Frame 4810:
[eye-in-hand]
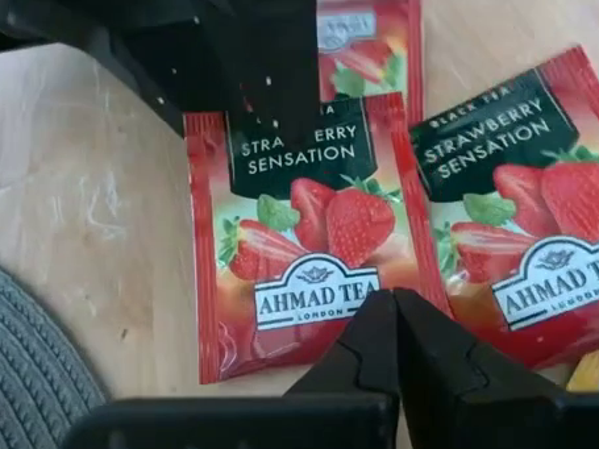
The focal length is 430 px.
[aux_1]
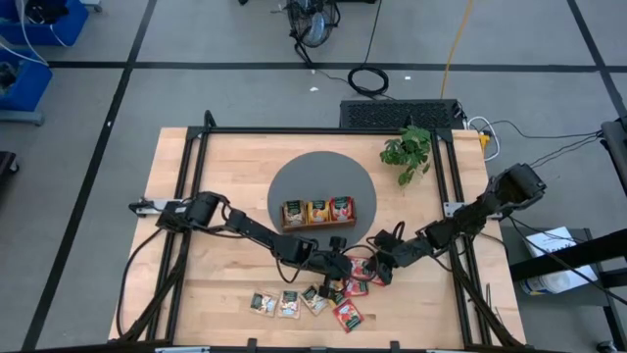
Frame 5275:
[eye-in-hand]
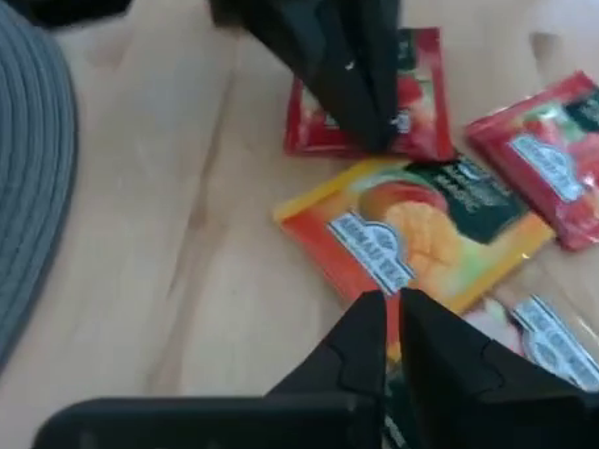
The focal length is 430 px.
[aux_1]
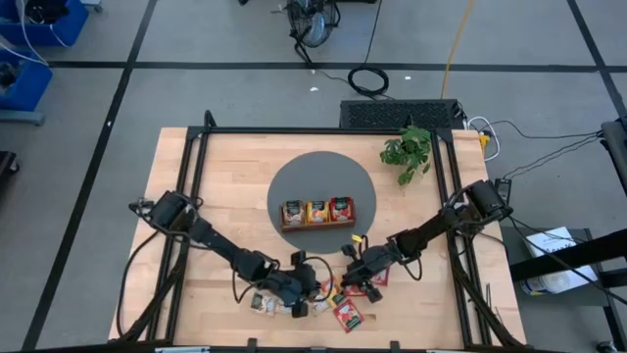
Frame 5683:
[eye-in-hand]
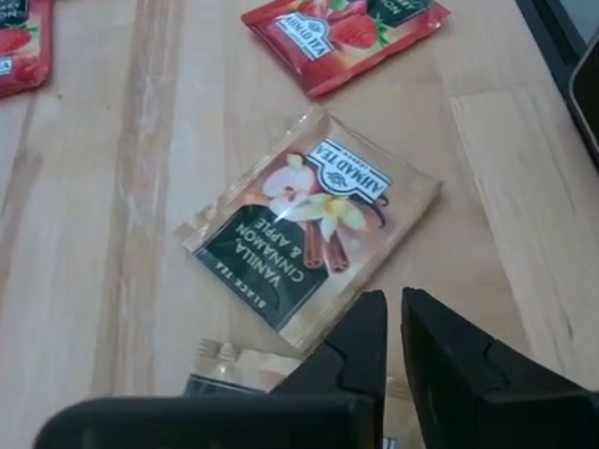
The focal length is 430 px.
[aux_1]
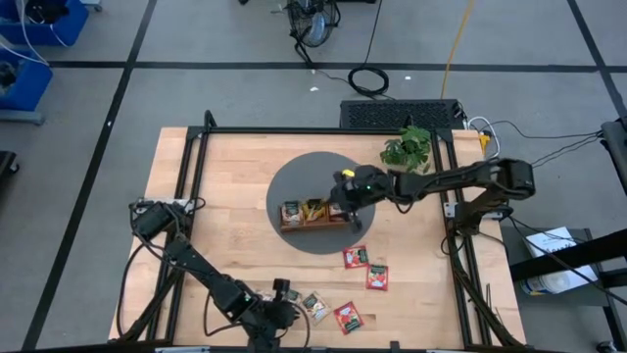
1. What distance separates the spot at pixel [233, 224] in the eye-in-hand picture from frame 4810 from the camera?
Roughly 12.2 cm
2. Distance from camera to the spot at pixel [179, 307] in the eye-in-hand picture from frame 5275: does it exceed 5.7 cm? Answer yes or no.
Yes
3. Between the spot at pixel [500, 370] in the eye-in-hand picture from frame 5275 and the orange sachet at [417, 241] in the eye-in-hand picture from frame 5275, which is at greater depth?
The orange sachet at [417, 241] in the eye-in-hand picture from frame 5275
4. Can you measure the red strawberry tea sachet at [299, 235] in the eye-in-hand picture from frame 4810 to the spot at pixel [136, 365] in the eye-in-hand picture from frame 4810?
Roughly 5.7 cm
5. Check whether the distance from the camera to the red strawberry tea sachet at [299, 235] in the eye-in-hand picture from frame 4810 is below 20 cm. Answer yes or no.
Yes
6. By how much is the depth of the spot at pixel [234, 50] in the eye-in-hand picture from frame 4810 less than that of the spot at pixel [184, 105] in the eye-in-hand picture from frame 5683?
8.7 cm
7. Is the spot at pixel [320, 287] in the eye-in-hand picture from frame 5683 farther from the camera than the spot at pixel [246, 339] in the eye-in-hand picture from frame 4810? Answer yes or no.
Yes
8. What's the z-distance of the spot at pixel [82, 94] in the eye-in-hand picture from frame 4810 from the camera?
Roughly 17.6 cm
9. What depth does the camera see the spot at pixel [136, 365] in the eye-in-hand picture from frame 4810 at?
Roughly 12.1 cm
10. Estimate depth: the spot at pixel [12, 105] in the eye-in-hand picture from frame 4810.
Roughly 18.2 cm
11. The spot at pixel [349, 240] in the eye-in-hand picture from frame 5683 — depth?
Roughly 14.3 cm
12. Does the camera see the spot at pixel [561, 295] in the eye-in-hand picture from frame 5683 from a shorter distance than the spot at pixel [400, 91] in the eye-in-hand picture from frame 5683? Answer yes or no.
Yes
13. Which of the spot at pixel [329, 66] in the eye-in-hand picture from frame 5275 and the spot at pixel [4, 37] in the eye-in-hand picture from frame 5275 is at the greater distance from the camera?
The spot at pixel [4, 37] in the eye-in-hand picture from frame 5275
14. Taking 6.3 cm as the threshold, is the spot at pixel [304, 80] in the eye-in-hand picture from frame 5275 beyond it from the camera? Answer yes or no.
Yes
